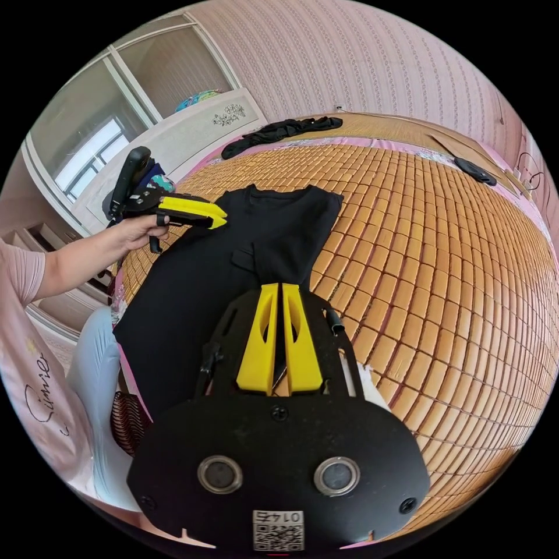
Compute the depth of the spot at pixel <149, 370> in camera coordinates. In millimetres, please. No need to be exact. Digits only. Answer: 225
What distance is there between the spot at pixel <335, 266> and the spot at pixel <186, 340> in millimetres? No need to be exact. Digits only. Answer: 258
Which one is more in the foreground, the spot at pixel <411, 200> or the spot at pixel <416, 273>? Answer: spot at pixel <416, 273>
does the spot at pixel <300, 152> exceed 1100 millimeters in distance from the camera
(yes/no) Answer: no
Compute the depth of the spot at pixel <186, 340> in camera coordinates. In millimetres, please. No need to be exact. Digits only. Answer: 232
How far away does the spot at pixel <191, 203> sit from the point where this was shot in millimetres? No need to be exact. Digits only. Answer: 225
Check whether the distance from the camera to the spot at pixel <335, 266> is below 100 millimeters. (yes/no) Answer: no
